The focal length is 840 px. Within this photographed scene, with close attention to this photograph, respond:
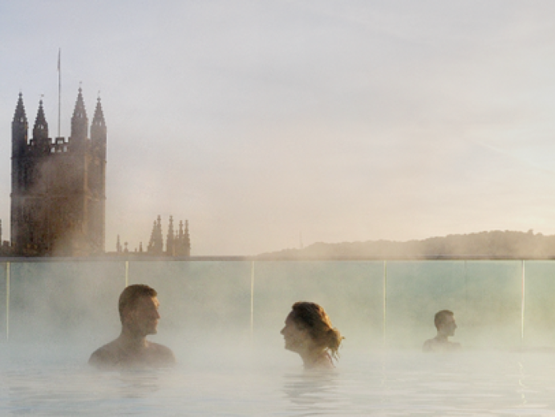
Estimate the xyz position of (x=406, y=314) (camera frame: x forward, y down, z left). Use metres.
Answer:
(9.64, 1.22, -1.48)

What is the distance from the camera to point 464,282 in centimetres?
962

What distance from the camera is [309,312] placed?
18.9ft

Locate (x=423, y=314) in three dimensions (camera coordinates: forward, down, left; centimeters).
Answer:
(953, 121, -167)

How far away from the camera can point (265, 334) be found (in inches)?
379

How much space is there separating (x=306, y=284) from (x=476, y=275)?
1975 millimetres

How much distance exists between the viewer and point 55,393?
5.54m

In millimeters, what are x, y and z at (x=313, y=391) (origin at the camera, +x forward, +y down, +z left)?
(5581, 1220, -243)

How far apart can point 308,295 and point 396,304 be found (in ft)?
3.38

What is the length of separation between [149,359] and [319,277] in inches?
144

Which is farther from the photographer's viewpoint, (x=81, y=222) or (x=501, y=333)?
(x=81, y=222)

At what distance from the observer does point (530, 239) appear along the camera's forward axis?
67.0m

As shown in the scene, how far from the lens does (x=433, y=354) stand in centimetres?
882

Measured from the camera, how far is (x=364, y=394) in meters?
5.71

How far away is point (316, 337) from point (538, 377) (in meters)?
2.23

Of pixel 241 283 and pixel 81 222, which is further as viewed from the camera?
pixel 81 222

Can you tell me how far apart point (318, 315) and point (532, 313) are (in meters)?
4.86

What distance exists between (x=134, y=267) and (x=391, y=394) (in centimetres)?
487

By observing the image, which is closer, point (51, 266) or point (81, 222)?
point (51, 266)

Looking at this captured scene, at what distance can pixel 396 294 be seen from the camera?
383 inches

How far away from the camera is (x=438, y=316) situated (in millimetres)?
9181
